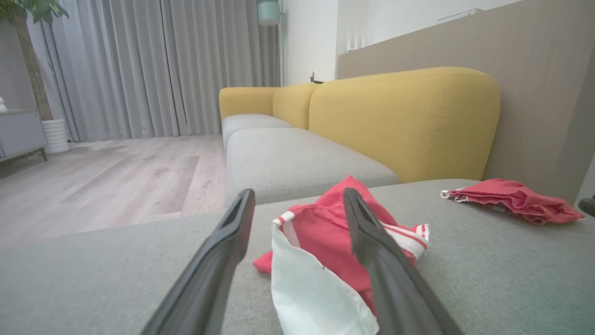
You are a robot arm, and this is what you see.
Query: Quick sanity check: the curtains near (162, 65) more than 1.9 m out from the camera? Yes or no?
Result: yes
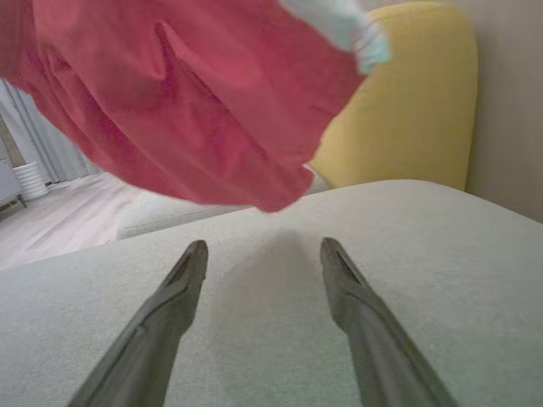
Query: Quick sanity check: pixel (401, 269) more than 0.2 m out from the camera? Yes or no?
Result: yes
